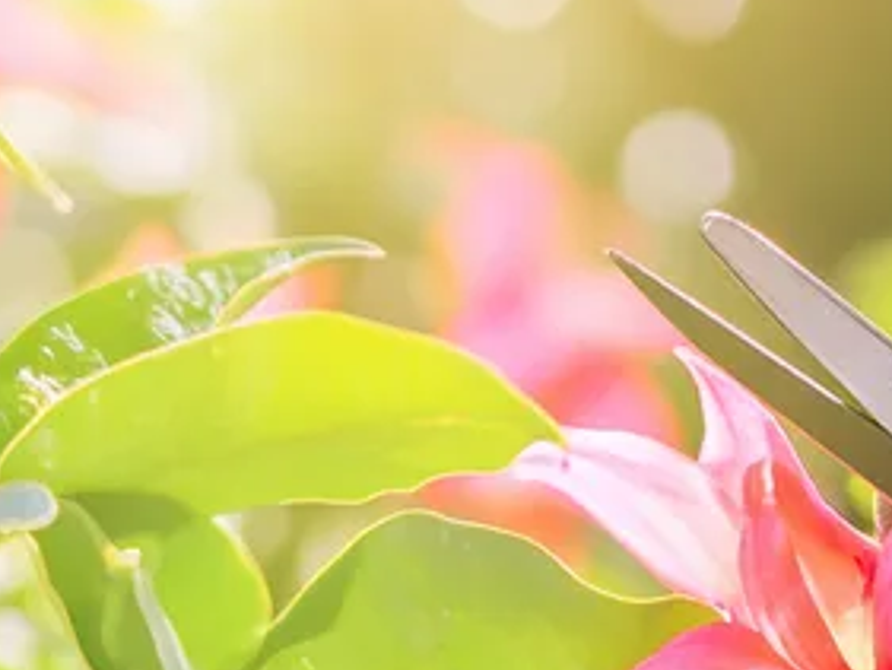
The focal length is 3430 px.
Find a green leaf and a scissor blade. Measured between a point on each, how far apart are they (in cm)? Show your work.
Green leaf: pixel (277, 420), depth: about 53.0 cm
Scissor blade: pixel (842, 430), depth: about 58.1 cm
Offset across the image: about 8.7 cm
Depth offset = 58.1 - 53.0 = 5.1 cm
Straight-line distance = sqrt(offset across the image^2 + depth offset^2) = sqrt(8.7^2 + 5.1^2) = 10.1 cm
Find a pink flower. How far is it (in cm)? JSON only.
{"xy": [785, 655], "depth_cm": 54.7}
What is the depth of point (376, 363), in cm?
52.4
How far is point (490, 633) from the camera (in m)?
0.540
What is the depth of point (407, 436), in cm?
53.4
